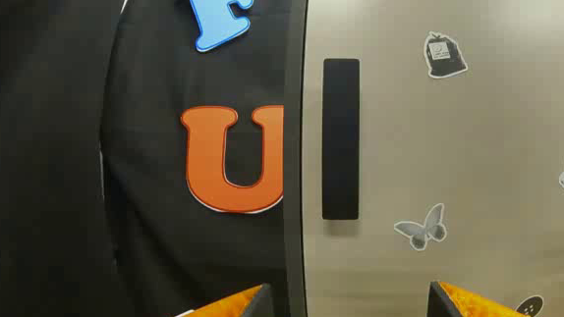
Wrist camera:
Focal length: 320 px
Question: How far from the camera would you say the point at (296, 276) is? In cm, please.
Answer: 26.9

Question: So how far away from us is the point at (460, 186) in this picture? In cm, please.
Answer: 24.0

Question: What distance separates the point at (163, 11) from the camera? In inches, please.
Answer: 31.6

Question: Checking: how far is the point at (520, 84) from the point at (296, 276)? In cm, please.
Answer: 29.5

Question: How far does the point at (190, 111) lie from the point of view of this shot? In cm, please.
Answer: 77.2

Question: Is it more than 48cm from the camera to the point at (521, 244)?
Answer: No

